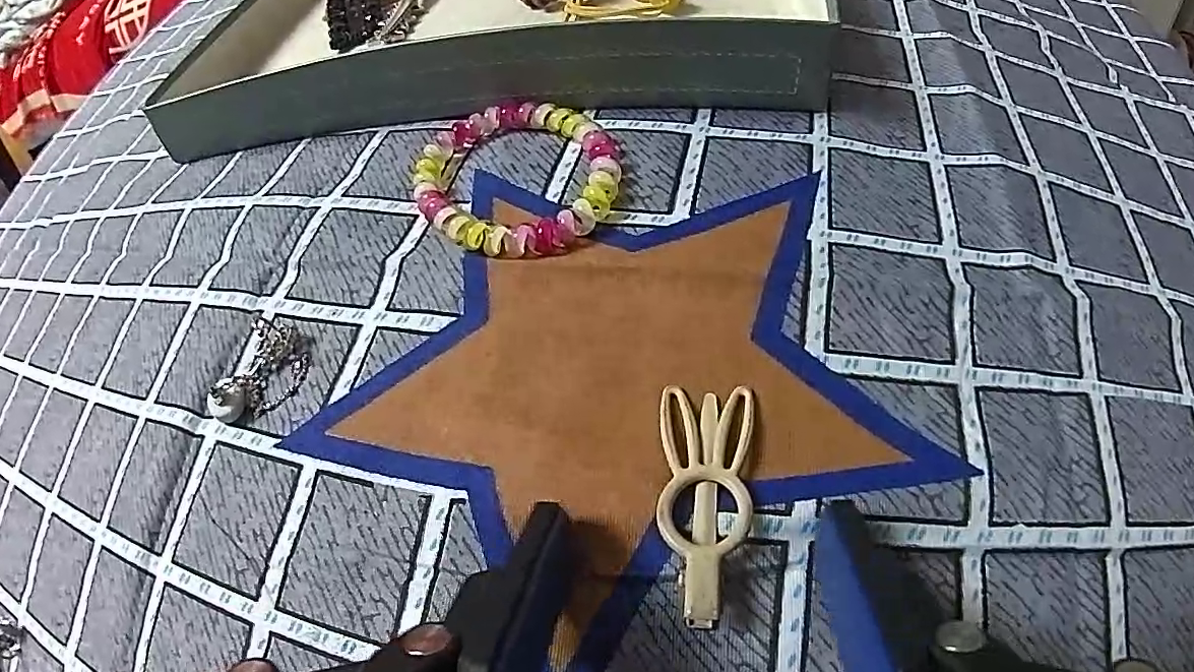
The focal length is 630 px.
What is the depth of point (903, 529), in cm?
12.7
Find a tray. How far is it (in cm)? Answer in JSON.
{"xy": [504, 77], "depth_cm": 18.9}
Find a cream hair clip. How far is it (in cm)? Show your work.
Pixel: (704, 494)
Opposite edges: (656, 504), (754, 508)
Apparent size = √((754 − 656)² + (508 − 504)²) = 98 px
Actual size ≈ 2.0 cm
Distance from the camera = focal length × actual size ÷ apparent size = 630 × 2.0 ÷ 98 = 12.9 cm
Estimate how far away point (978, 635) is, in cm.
7.6
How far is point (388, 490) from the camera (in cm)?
13.3
